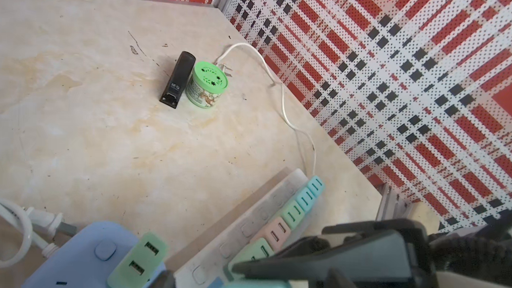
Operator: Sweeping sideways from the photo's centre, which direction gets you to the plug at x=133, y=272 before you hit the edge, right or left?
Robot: left
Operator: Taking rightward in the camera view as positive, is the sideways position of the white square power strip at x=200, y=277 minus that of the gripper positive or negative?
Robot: negative
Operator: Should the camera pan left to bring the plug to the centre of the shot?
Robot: yes
